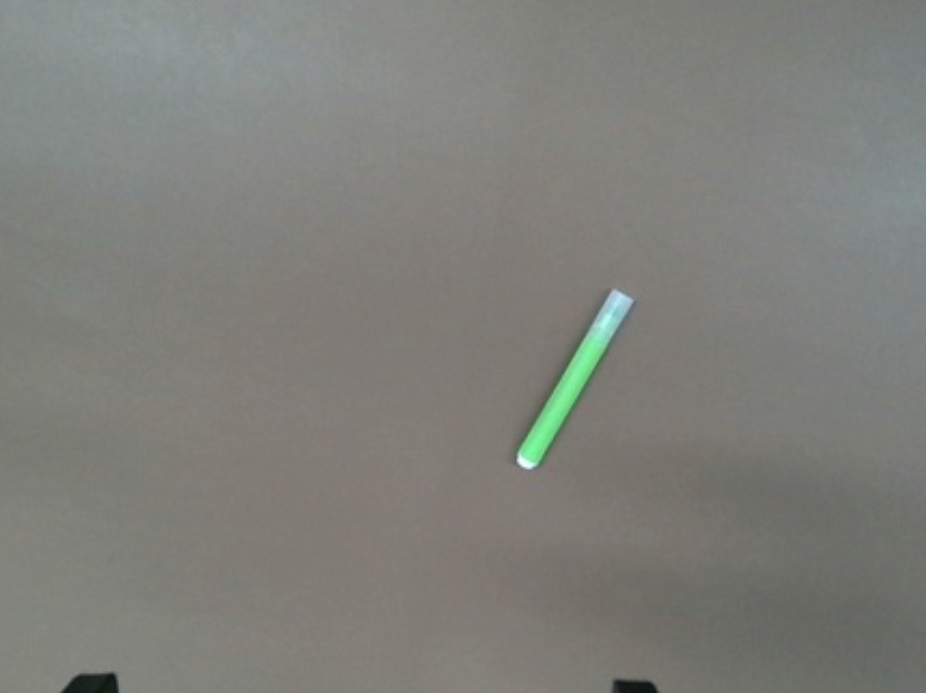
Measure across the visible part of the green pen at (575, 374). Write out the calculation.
Real span ≈ 13.2 cm
Edge pixels: (523, 465), (623, 294)
Span in pixels = sqrt((623 - 523)^2 + (465 - 294)^2) = 198 px
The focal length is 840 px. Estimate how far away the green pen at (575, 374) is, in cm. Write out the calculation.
Depth = focal length * real span / span in pixels = 840 * 13.2 / 198 = 56.0 cm
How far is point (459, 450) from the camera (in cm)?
57.6
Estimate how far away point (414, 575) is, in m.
0.60
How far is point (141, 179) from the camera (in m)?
0.55
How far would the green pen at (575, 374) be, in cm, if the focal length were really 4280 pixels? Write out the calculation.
Depth = focal length * real span / span in pixels = 4280 * 13.2 / 198 = 285.3 cm
